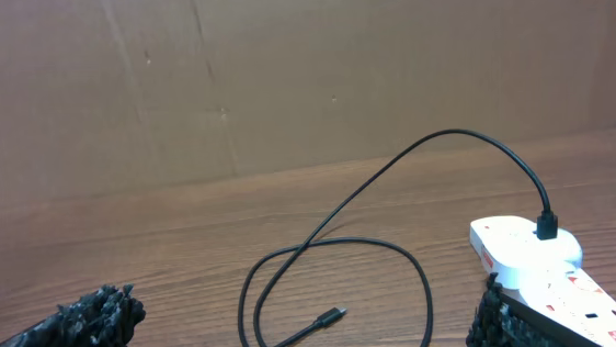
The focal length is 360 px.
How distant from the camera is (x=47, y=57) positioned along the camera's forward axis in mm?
583

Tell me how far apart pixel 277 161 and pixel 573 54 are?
50.2 cm

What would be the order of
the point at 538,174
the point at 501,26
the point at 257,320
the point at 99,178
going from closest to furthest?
1. the point at 257,320
2. the point at 538,174
3. the point at 501,26
4. the point at 99,178

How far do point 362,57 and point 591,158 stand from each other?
1.197 ft

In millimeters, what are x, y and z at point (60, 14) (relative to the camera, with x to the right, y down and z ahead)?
(-390, -250, 555)

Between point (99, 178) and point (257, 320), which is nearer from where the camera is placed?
point (257, 320)

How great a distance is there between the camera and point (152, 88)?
59.8cm

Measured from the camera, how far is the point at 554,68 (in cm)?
55.9

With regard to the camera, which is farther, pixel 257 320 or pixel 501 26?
pixel 501 26

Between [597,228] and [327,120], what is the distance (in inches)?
15.33

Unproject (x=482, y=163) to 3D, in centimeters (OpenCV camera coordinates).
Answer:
(26.9, -1.6, 54.8)

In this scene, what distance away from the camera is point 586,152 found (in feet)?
1.737

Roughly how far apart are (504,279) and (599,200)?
0.230 m

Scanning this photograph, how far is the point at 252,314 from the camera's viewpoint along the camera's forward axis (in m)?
0.343

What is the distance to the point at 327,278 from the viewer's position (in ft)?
1.223

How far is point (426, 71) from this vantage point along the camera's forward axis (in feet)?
1.861

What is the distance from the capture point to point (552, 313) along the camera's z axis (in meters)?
0.260
